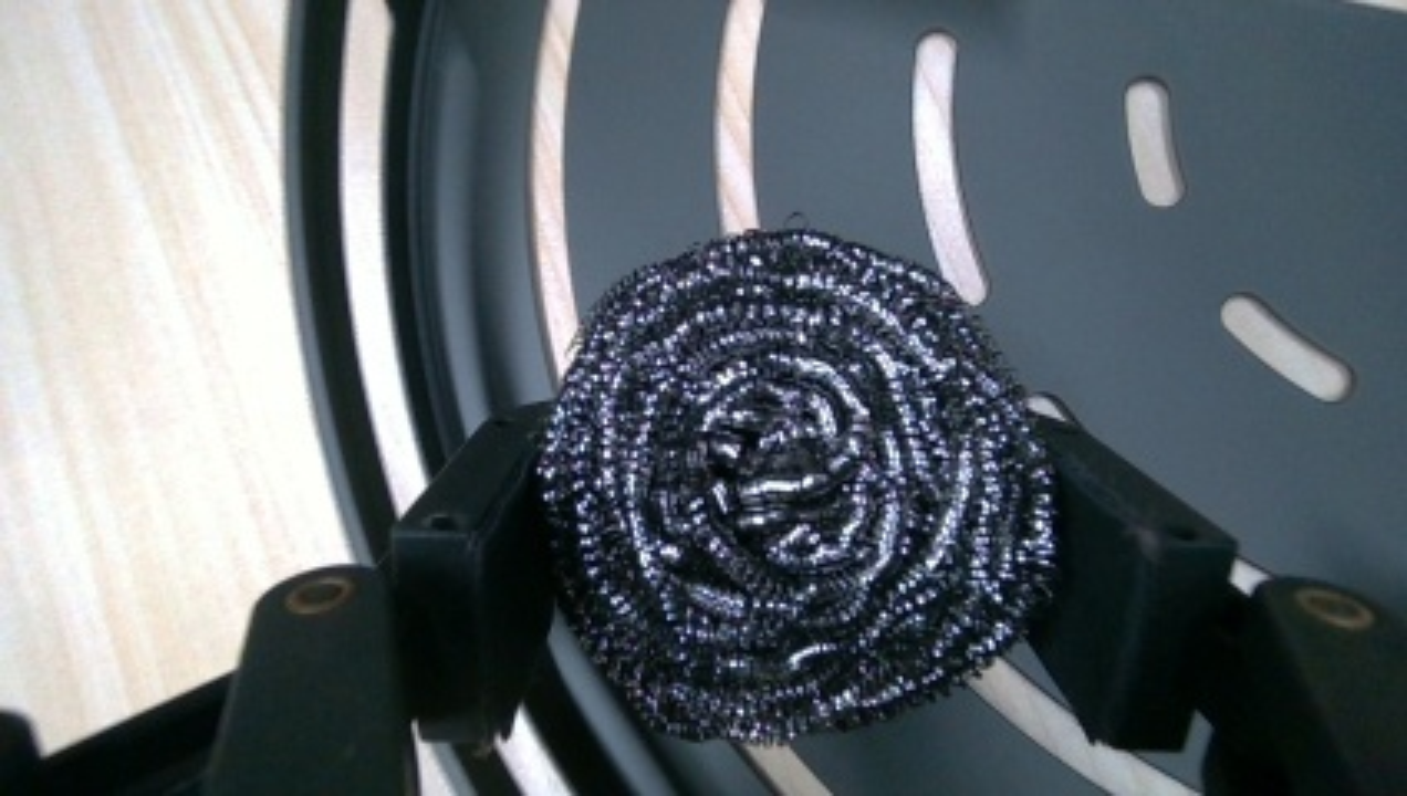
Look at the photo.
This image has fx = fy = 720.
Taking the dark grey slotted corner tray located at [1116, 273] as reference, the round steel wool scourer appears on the left side in the photo.
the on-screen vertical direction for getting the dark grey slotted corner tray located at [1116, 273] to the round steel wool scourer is down
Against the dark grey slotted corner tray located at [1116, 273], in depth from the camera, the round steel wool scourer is closer.
